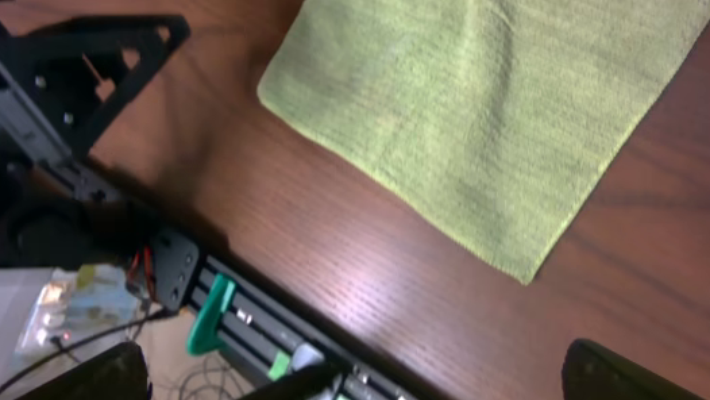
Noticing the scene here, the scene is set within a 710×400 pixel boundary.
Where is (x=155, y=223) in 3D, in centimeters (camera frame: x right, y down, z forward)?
(-19.6, 2.3, 42.6)

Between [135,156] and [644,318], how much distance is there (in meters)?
0.495

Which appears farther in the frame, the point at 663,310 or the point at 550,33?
the point at 550,33

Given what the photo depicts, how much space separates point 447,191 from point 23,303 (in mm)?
345

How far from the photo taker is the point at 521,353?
302 mm

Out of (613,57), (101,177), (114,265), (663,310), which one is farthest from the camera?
(101,177)

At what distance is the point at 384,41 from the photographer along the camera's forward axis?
1.205 ft

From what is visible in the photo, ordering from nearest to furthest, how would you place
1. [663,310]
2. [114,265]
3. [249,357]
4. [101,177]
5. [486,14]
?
[663,310] < [486,14] < [249,357] < [114,265] < [101,177]

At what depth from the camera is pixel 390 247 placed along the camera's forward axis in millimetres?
350

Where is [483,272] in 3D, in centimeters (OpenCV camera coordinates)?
(9.3, 5.3, 31.8)

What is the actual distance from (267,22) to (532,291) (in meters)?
0.333

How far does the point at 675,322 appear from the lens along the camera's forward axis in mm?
266

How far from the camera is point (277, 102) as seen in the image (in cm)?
40.8

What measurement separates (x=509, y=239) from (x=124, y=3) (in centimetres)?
50.6

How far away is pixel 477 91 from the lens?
0.330 m

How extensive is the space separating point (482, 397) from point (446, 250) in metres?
0.108

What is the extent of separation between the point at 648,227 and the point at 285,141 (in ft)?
0.945

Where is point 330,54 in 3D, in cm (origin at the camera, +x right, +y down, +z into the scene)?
(-2.2, -12.7, 38.9)

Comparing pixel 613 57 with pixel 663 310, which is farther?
pixel 613 57

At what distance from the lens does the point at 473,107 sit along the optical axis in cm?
33.0

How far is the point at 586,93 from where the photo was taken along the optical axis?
0.299m

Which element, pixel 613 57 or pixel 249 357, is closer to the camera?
pixel 613 57

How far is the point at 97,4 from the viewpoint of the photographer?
54.0cm
